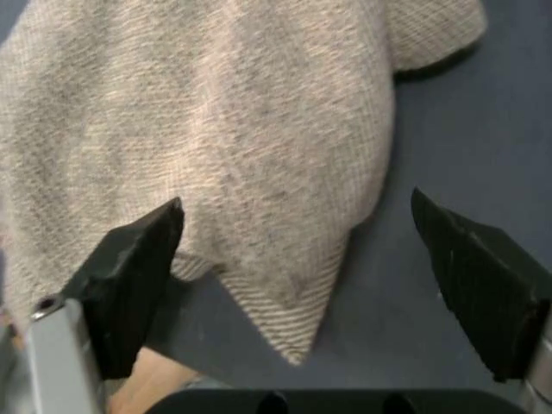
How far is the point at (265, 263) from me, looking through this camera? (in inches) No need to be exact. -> Roughly 7 in.
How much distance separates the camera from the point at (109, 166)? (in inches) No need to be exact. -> That's 7 in.
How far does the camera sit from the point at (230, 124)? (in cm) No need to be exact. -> Maybe 17 cm.
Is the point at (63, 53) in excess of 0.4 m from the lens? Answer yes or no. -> no
